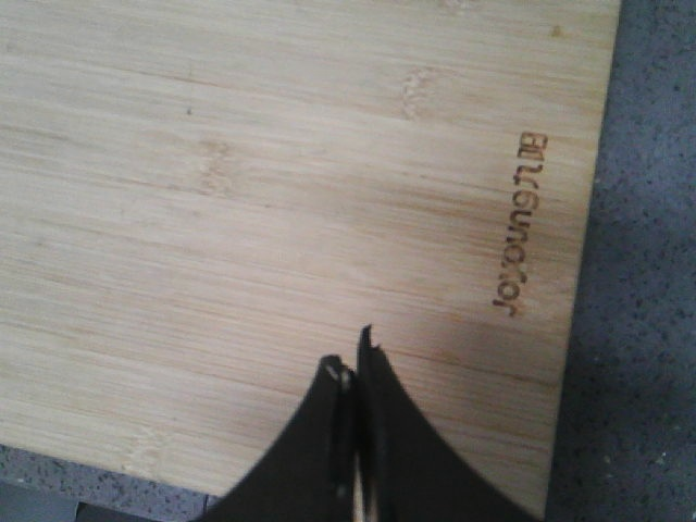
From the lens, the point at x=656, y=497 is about 0.197 metres away.
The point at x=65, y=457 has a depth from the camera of 0.200 metres.
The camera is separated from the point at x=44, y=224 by 0.214 metres.
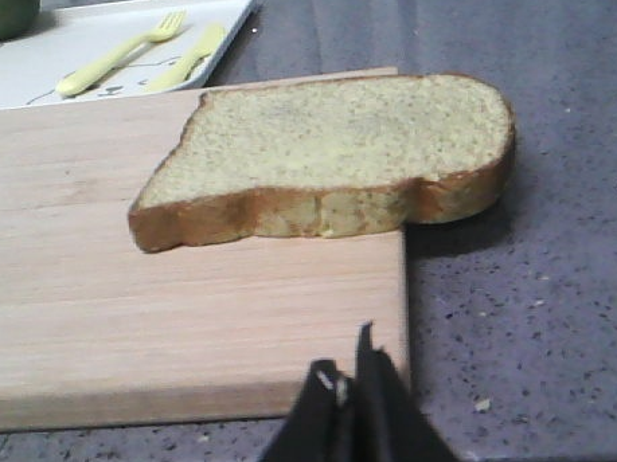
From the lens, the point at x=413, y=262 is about 0.247 metres away.
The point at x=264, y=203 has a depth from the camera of 0.240 metres.
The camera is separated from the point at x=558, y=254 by 0.236 metres.
